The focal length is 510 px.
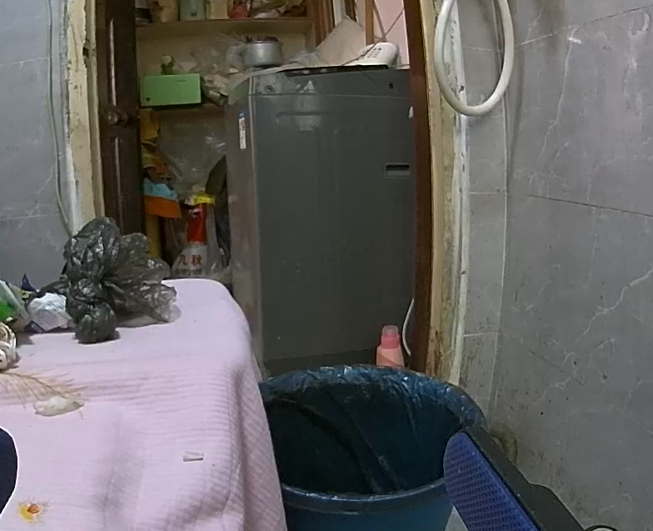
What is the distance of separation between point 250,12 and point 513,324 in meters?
1.754

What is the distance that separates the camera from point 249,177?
1346 millimetres

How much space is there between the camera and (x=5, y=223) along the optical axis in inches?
31.81

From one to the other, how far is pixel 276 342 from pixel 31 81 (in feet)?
2.961

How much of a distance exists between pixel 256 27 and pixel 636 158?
184.0 centimetres

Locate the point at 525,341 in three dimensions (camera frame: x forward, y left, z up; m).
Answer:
(0.974, -0.408, -0.147)

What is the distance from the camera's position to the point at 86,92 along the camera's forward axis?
81.7cm

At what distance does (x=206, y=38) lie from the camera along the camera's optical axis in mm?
2027

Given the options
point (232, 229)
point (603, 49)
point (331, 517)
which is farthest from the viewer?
point (232, 229)

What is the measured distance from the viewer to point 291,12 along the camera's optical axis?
2091mm

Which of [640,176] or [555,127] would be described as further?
[555,127]

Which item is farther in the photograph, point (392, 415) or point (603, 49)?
point (603, 49)

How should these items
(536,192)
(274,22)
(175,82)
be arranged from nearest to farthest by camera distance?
(536,192) < (175,82) < (274,22)

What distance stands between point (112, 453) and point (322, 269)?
44.13 inches

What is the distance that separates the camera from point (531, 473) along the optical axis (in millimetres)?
923

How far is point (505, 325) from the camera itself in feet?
3.449

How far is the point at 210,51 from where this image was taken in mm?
2044

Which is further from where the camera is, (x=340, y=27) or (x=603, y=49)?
(x=340, y=27)

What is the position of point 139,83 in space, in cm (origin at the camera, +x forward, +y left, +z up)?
(183.9, 71.3, 72.9)

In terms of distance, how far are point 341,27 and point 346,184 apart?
948 millimetres

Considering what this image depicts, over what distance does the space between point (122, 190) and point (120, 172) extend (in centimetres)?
6.2

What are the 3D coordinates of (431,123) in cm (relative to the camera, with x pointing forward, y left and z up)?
(101.7, -22.4, 28.8)

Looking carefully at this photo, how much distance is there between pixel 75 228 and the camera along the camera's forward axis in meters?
0.854
